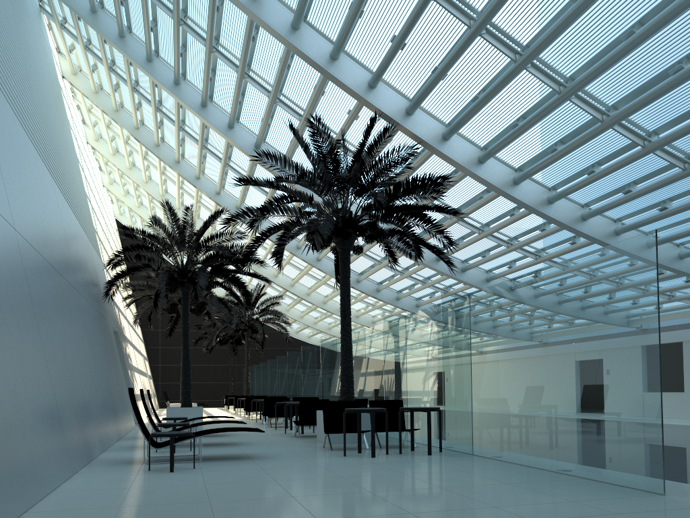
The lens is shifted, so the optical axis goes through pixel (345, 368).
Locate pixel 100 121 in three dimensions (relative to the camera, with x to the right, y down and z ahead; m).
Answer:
(-10.58, -10.68, 25.38)

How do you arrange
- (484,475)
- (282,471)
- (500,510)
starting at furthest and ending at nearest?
(282,471), (484,475), (500,510)

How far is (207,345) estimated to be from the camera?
123 feet

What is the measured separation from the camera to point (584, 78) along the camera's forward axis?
961 cm

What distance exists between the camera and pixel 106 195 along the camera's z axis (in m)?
35.7

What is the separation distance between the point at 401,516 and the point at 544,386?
360 cm

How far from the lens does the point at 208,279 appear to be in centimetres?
1736

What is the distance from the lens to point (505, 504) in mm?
5414

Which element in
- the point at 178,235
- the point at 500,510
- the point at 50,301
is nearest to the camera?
the point at 500,510

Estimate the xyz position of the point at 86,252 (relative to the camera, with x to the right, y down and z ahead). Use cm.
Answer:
(-701, -314, 1593)

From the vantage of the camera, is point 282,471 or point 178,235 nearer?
point 282,471

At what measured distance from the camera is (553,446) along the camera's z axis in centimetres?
750

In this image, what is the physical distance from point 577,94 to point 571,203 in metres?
3.72

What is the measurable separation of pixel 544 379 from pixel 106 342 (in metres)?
12.1

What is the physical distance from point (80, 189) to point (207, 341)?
23276 mm

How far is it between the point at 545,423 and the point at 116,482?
543 cm

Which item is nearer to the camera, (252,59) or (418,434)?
(418,434)

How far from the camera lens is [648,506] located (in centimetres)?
528

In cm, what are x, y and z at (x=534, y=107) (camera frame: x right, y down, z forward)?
(364, -500, 1127)

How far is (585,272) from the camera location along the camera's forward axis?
22.7 feet

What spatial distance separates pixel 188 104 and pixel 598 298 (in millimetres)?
14775

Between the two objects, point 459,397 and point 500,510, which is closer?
point 500,510

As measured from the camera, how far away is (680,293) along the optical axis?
1845cm
